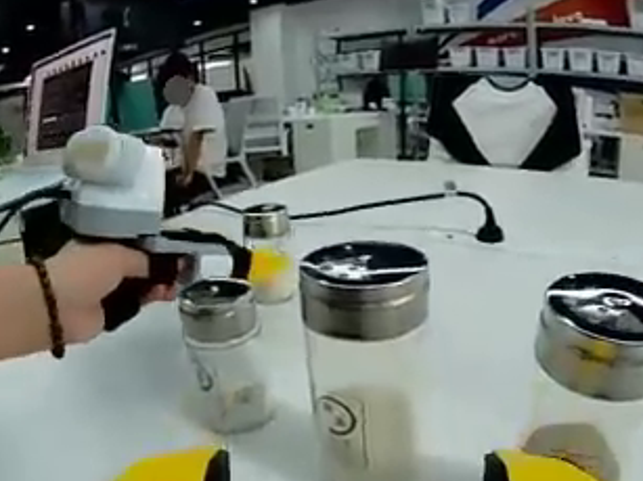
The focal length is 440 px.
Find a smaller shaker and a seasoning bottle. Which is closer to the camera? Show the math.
Smaller shaker: pixel (218, 310), depth ≈ 22.2 cm
Seasoning bottle: pixel (363, 289), depth ≈ 16.0 cm
Compare the depths: 16.0 < 22.2
Closer: seasoning bottle
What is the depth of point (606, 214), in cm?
65.9
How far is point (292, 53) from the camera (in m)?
5.88
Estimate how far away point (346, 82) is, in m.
5.65
